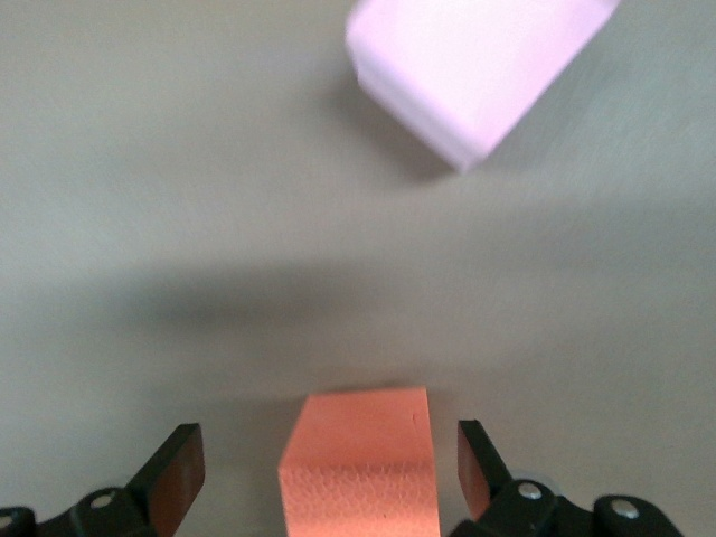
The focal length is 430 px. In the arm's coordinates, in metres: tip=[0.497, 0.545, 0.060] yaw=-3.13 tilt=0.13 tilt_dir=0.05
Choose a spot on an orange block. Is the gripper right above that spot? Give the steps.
Orange block: at (356, 469)
Where the gripper would land: (353, 372)
Offset right in the picture ≈ 0.010 m
Offset up in the picture ≈ -0.011 m
Picture right, in the arm's axes = (cos(yaw), sin(yaw)) = (cos(-3.13), sin(-3.13)) = (-1.000, -0.012)
Picture up, in the arm's axes = (-sin(yaw), cos(yaw)) = (0.012, -1.000)
Move = offset right · picture right + offset up · picture up = 0.010 · (-1.000, -0.012) + (-0.011) · (0.012, -1.000) = (-0.010, 0.011) m
Goal = tip + move = (0.497, 0.545) + (-0.010, 0.011) = (0.487, 0.556) m
Length of the move = √((-0.010)² + 0.011²) = 0.015 m
Lined up (within 0.02 m)? 0.015 < 0.02, so yes
